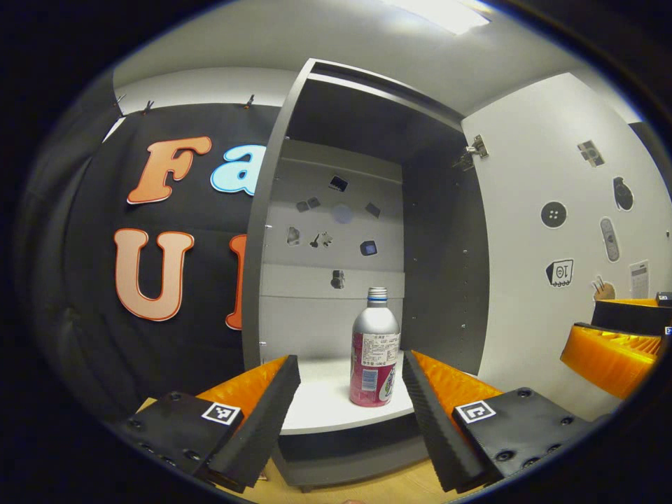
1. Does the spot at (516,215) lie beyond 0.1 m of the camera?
yes
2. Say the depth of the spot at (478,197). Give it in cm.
Depth: 36.0 cm.
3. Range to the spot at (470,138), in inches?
It's 14.1 in away.
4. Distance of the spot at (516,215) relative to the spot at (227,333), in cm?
75.6 cm
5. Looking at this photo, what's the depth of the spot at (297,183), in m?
It's roughly 0.544 m from the lens.
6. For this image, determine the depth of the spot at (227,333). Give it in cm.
Maybe 56.2 cm.
